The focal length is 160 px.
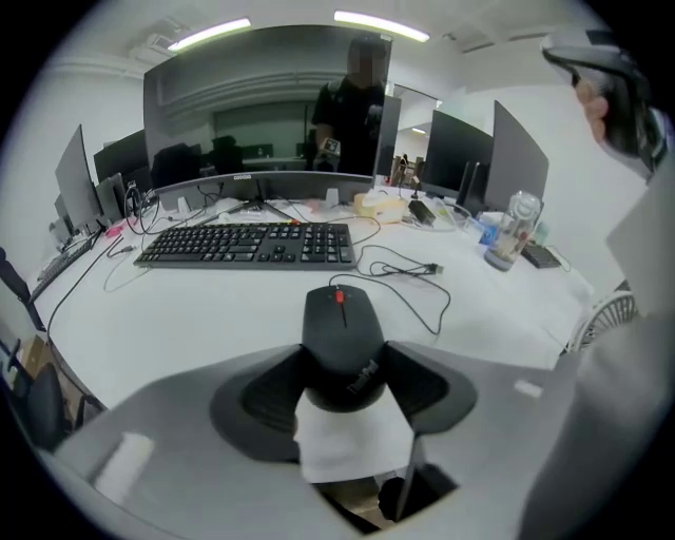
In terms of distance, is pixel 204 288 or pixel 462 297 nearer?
pixel 204 288

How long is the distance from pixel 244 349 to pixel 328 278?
0.131 metres

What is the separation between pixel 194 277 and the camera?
190 mm

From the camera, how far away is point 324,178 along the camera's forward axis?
0.338 meters

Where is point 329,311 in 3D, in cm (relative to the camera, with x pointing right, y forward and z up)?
(-0.8, 11.8, -3.2)

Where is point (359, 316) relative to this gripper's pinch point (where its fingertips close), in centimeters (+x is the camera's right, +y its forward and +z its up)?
(0.6, 0.6, 1.8)

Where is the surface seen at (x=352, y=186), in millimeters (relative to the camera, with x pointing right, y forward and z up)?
(40, 481, 270)

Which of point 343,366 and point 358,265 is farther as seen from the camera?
point 358,265

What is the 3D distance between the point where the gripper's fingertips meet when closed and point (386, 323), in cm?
7.2

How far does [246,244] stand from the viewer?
234 mm

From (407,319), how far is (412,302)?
0.031 metres

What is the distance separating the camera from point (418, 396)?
7.2 cm

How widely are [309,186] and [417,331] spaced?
47.6 cm

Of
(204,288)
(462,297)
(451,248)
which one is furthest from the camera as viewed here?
(451,248)

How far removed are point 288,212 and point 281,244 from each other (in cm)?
18.4

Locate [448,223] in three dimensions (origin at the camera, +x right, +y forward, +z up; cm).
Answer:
(39.8, 50.9, 17.1)

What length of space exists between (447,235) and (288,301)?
0.452 metres

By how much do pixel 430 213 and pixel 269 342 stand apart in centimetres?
52.7

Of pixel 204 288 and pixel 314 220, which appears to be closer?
pixel 204 288

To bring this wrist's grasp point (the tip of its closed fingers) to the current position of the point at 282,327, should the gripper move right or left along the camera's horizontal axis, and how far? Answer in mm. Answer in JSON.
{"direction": "left", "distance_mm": 67}

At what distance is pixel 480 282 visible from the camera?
0.242 meters

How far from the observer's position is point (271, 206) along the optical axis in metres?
0.380

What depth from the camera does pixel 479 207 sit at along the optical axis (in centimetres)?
53.7

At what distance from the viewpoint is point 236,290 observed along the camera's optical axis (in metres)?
0.183

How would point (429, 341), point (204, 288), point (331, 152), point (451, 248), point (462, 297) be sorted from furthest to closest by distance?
point (451, 248)
point (331, 152)
point (462, 297)
point (204, 288)
point (429, 341)

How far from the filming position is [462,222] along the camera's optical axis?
1.745 ft

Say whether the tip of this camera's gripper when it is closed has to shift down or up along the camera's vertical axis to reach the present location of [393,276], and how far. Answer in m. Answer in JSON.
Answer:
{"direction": "up", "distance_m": 0.042}
